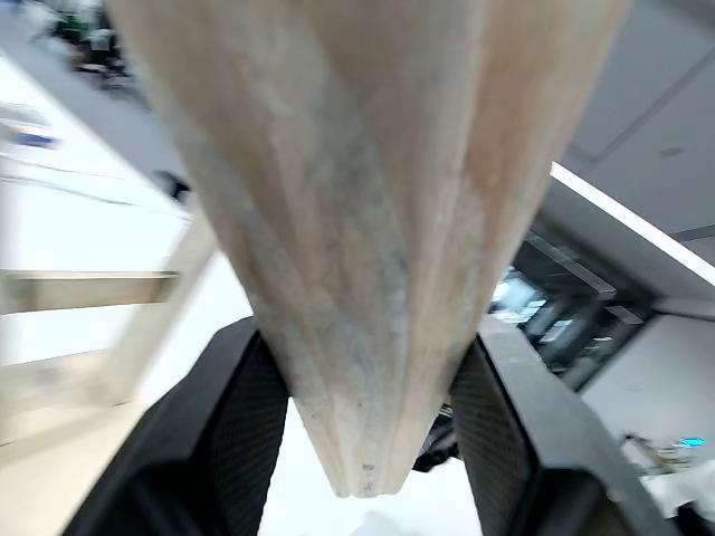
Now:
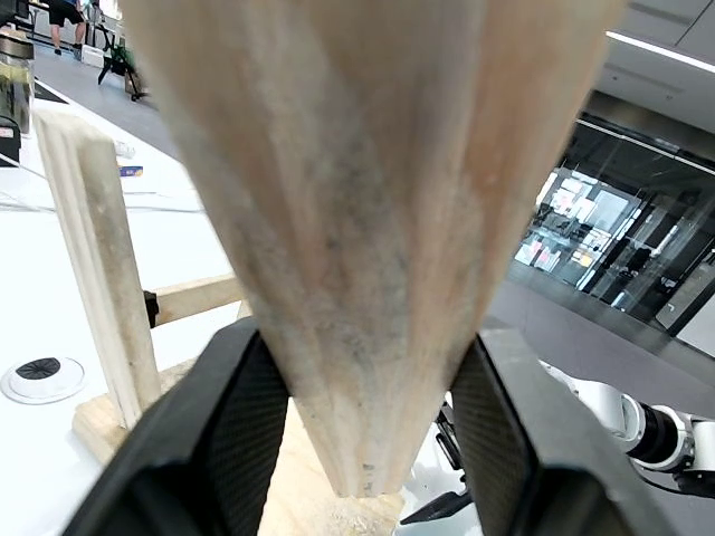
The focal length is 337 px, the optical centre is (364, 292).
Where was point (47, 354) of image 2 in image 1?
out of view
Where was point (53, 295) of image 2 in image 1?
out of view
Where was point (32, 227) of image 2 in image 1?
out of view
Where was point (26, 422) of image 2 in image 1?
out of view
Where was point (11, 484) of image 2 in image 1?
out of view
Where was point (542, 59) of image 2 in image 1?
on the gripper
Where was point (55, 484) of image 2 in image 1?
out of view
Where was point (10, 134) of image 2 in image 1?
out of view
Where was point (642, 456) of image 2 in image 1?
hidden
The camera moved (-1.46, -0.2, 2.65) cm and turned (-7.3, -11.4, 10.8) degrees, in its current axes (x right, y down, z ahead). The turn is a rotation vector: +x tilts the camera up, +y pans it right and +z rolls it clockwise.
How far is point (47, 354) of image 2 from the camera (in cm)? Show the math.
In image 1: out of view, so can't triangulate
Estimated depth ≈ 30.6 cm
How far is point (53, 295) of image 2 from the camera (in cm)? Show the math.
In image 1: out of view, so can't triangulate
Estimated depth ≈ 36.9 cm
